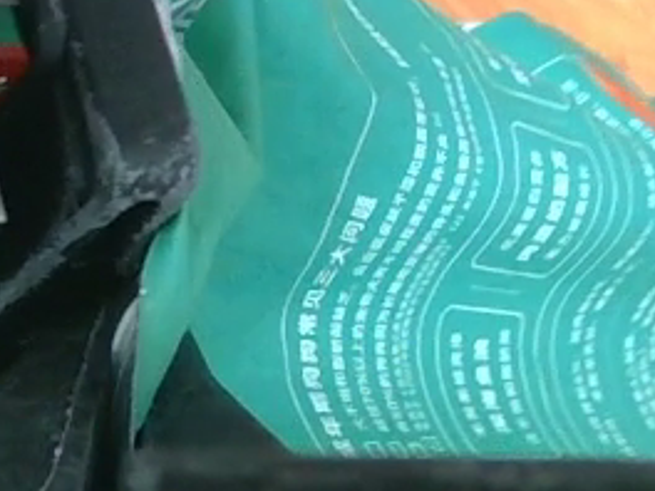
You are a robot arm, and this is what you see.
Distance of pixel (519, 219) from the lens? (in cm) 20.2 cm.
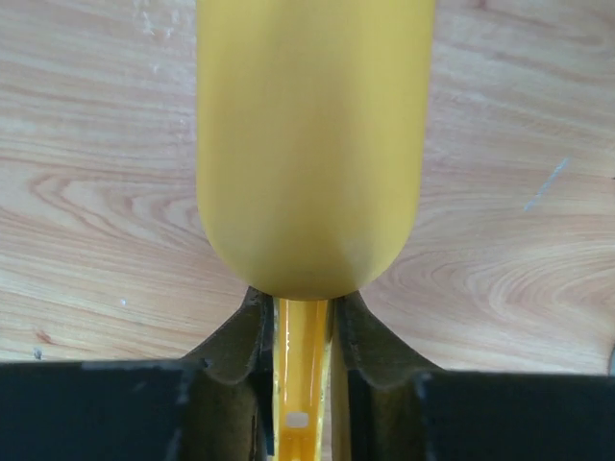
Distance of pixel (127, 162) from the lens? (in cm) 13.4 cm.
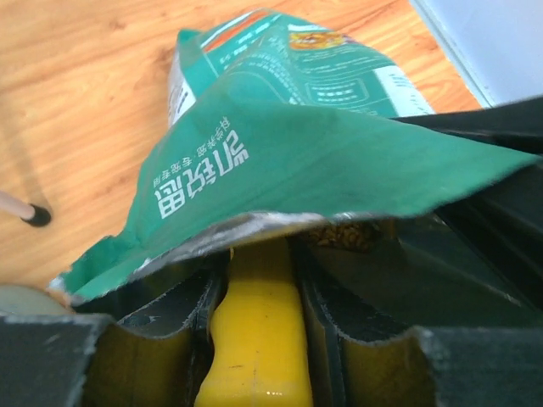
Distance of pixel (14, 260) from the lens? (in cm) 34.5 cm.
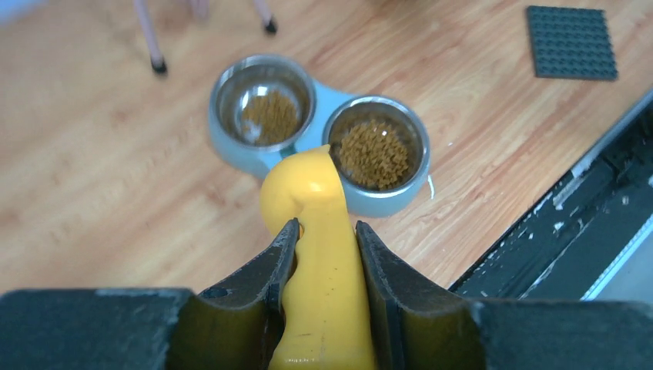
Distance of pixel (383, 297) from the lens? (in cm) 7.5 cm.
